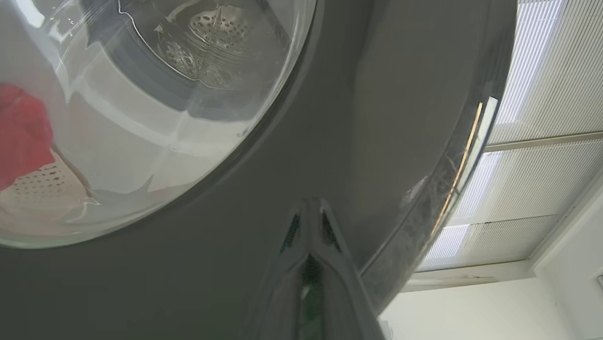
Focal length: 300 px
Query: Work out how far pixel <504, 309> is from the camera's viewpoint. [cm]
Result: 226.5 cm
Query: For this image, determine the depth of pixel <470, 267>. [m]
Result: 2.554 m
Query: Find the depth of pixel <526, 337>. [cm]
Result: 209.6 cm
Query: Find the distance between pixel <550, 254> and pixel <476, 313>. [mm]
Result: 765 mm
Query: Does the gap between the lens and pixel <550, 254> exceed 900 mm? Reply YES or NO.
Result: YES
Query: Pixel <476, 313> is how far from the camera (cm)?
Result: 230.5 cm
